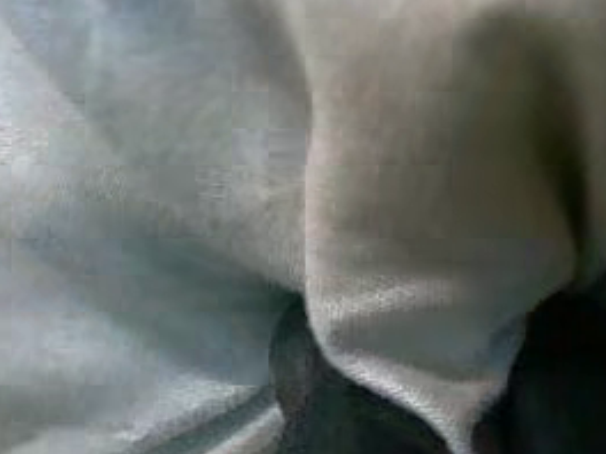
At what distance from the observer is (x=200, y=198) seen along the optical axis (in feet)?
0.245

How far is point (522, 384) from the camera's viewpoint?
0.065m

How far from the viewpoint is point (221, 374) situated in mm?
98

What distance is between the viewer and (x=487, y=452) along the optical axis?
0.211ft

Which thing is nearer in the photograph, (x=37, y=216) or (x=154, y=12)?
(x=154, y=12)

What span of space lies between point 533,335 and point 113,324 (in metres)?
0.047

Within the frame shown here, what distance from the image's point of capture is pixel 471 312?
0.215ft

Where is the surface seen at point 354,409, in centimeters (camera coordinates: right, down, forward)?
(0.4, 1.3, 6.4)

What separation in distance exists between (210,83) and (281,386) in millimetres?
24

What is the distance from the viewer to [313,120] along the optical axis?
63mm

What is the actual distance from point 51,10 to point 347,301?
3.1 centimetres

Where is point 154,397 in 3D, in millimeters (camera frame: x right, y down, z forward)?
(-16, 19, 103)

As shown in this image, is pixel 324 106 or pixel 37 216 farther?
pixel 37 216

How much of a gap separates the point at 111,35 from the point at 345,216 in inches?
0.87

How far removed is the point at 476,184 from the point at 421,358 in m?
0.013

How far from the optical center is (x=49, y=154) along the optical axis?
8.2cm

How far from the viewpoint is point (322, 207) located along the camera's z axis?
0.063 meters

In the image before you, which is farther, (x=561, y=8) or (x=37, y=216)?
(x=37, y=216)

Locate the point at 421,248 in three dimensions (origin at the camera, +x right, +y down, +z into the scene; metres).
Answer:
(0.008, 0.002, 0.063)

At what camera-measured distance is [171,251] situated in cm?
8.3
